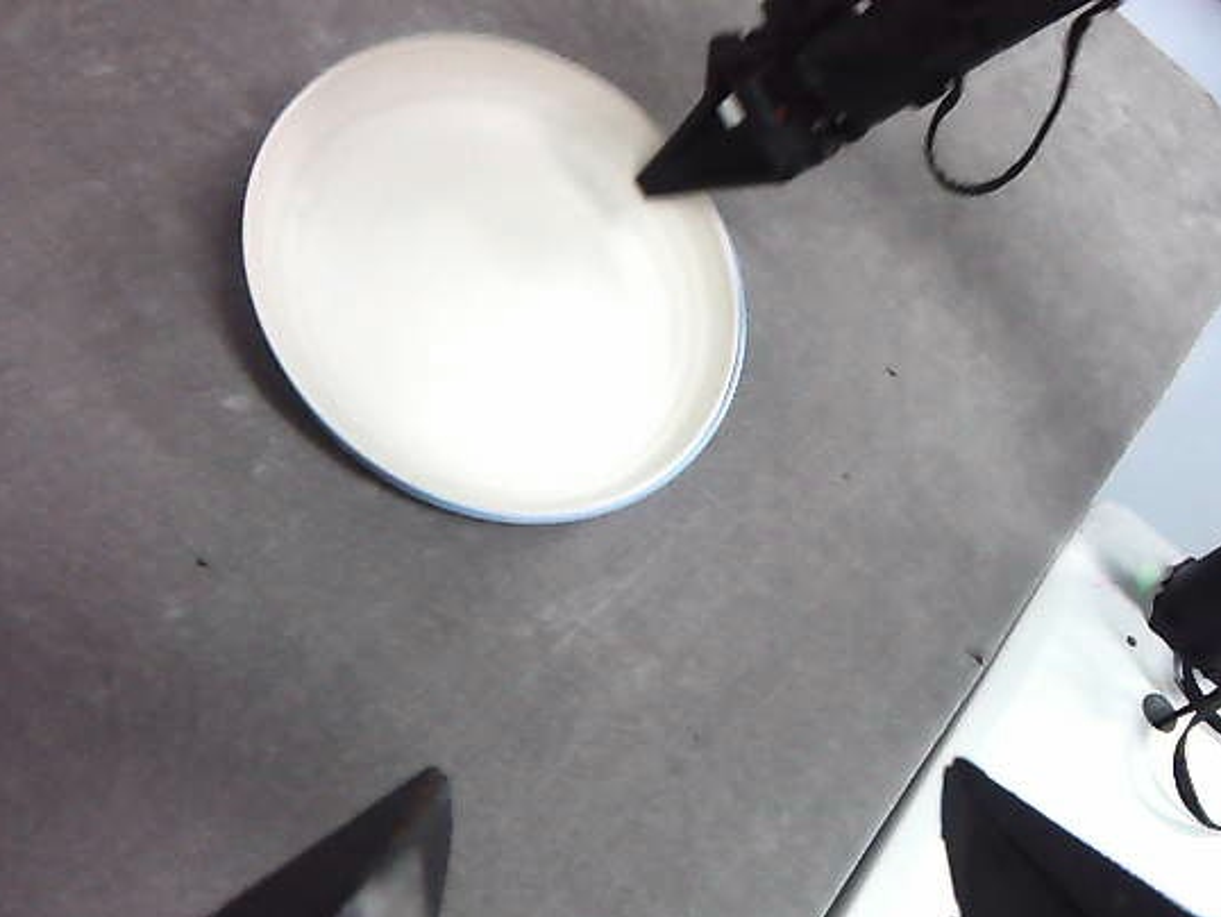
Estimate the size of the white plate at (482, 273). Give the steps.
Actual size ~ 23.5 cm
Edge pixels: (335, 66), (647, 494)
Size in pixels = sqrt((647 - 335)**2 + (494 - 66)**2) = 530 px
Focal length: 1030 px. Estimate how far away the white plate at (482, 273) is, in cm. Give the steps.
Depth = focal length * actual size / size in pixels = 1030 * 23.5 / 530 = 45.7 cm
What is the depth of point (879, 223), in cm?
60.8
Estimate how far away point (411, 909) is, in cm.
10.7
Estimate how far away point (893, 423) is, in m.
0.54
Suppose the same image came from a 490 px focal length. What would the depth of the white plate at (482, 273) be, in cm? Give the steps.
Depth = focal length * actual size / size in pixels = 490 * 23.5 / 530 = 21.7 cm
